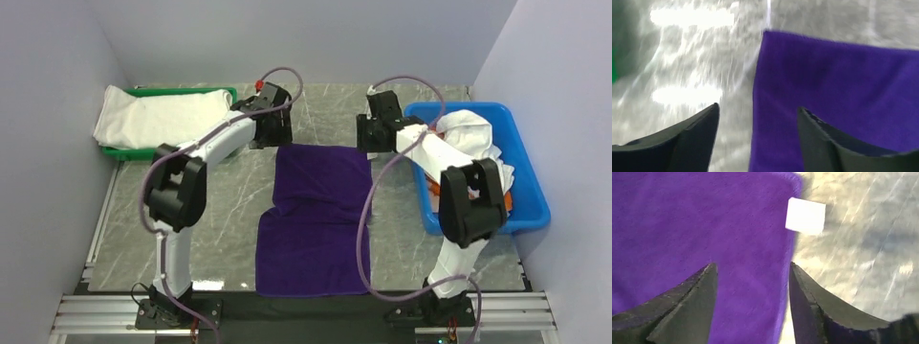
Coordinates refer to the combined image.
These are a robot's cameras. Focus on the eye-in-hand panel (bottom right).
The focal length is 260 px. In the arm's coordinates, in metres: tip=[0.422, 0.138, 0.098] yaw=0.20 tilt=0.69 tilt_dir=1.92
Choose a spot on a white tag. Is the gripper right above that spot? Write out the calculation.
White tag: at (806, 216)
Where the gripper would land: (766, 240)
Offset right in the image ~ 0.033 m
Offset up in the image ~ 0.022 m
Image right, in the arm's axes = (cos(yaw), sin(yaw)) = (cos(0.20), sin(0.20)) = (0.980, 0.199)
Image up, in the arm's axes = (-sin(yaw), cos(yaw)) = (-0.199, 0.980)
Move = offset right * image right + offset up * image up = 0.033 * (0.980, 0.199) + 0.022 * (-0.199, 0.980) = (0.028, 0.028) m
Target = tip + move = (0.422, 0.138) + (0.028, 0.028) = (0.450, 0.166) m
Distance to move = sqrt(0.028**2 + 0.028**2) = 0.040 m
Lined up (within 0.02 m)? 0.040 >= 0.02, so no
